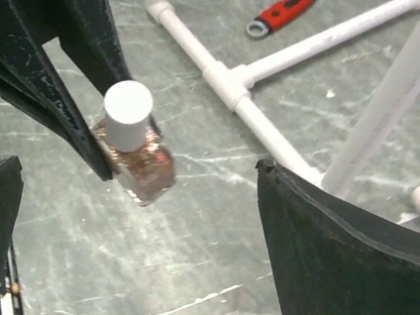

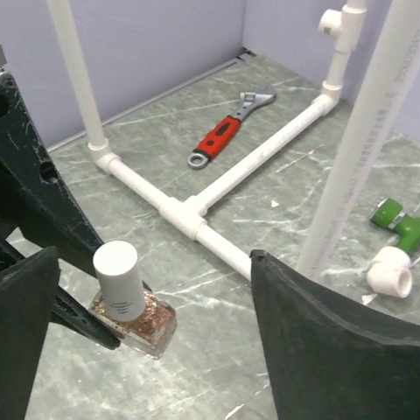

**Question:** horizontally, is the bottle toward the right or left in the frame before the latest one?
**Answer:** Left.

